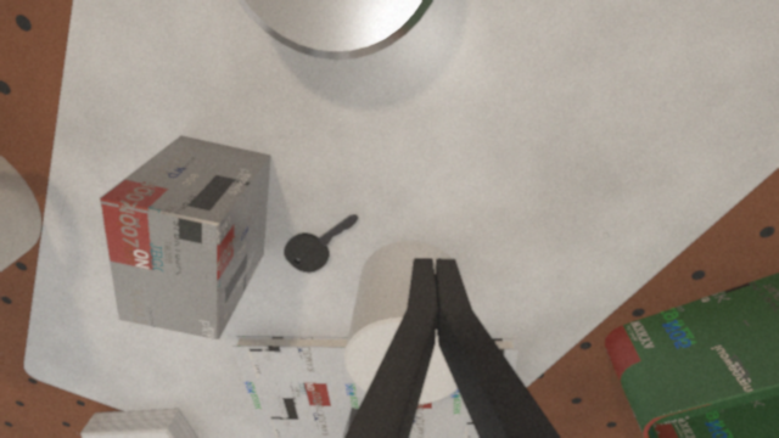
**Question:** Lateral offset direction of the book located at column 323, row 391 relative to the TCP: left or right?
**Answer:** left

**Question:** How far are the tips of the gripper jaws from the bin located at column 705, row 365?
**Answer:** approx. 7.7 inches

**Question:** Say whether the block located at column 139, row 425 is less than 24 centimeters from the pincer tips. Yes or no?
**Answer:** no

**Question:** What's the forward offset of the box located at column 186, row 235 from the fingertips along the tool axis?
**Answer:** approx. 1.9 inches

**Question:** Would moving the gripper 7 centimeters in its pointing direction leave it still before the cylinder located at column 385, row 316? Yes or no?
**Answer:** no

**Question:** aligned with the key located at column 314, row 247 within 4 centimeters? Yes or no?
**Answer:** no

